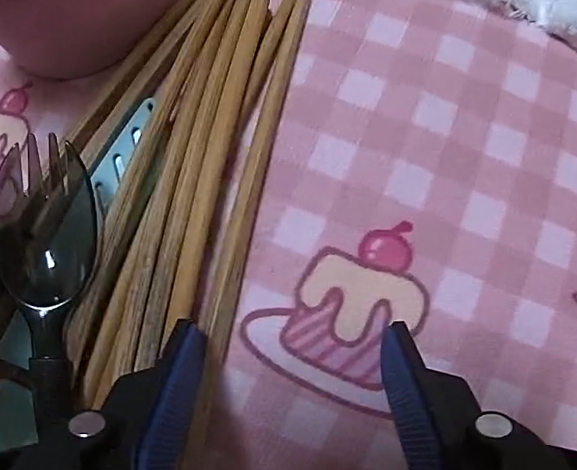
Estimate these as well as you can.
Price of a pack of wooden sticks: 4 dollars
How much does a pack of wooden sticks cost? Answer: A pack of wooden sticks costs 4 dollars.
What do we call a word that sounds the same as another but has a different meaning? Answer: It is called a homophone.
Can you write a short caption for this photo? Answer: Wooden sticks and a dark fork lie on a pink checked cloth printed with a cake.
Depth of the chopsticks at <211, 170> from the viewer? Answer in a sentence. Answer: Measured from the camera, the chopsticks at <211, 170> is 13.8 cm away.
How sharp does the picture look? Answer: Slightly soft and grainy
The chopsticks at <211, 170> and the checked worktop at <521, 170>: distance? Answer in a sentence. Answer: The segment joining the chopsticks at <211, 170> and the checked worktop at <521, 170> has a length of 9.3 cm.
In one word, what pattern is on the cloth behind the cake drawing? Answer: Checked
